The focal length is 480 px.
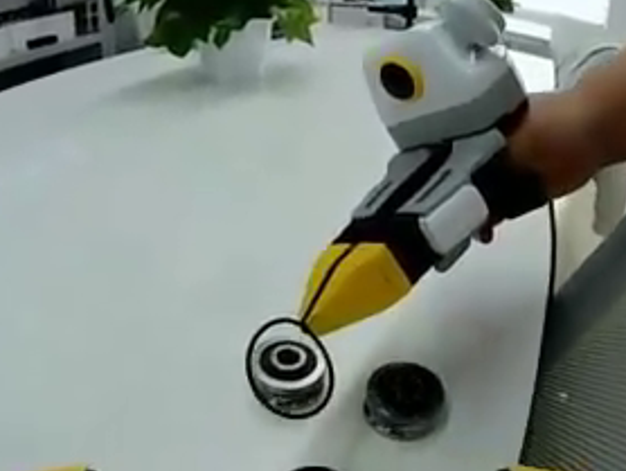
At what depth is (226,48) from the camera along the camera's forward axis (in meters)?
0.849

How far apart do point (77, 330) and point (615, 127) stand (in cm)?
37.0

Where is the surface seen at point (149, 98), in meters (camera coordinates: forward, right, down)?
(0.810, -0.297, -0.252)

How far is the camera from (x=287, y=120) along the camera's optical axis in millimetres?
681

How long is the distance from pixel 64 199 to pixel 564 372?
0.487 metres

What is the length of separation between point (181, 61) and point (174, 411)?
1.068 metres

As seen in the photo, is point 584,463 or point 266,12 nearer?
point 584,463

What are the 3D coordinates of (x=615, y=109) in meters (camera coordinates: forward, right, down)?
(0.241, 0.184, -0.079)

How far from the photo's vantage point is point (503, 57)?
22.6 centimetres

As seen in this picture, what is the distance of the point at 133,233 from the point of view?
1.308 ft

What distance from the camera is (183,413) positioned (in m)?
0.238

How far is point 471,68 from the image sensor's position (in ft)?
0.718

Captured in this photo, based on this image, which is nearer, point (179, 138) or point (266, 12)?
point (179, 138)

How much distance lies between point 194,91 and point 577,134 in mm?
737

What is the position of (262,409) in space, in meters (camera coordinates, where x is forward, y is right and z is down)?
(0.245, -0.028, 0.093)

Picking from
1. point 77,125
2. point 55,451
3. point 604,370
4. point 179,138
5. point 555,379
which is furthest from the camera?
point 77,125

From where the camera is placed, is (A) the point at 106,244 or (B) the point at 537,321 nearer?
(B) the point at 537,321

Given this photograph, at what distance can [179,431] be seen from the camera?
0.748 ft

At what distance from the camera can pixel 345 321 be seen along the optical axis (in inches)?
8.25

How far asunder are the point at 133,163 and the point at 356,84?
516mm

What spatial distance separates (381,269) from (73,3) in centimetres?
312.1

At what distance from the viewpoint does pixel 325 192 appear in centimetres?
47.7

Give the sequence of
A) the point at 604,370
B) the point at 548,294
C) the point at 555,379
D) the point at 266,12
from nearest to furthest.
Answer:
1. the point at 604,370
2. the point at 555,379
3. the point at 548,294
4. the point at 266,12
